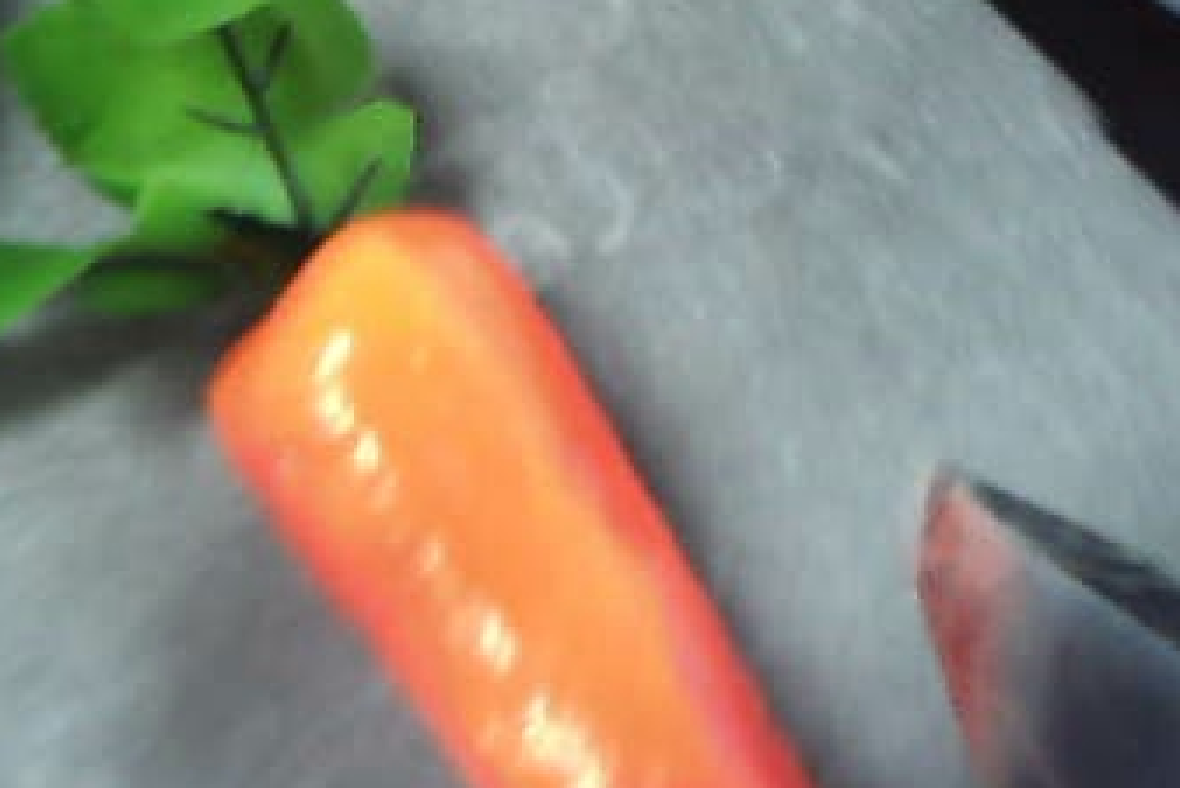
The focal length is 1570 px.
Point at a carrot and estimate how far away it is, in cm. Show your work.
Position in the image: (428, 450)
Edge pixels: (460, 764), (708, 598)
Size in the image = √((708 - 460)² + (764 - 598)²) = 298 px
Real size ≈ 3.2 cm
Depth = focal length × real size / size in the image = 1570 × 3.2 / 298 = 16.9 cm
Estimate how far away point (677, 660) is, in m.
0.170
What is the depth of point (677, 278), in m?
0.221
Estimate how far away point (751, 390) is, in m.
0.216
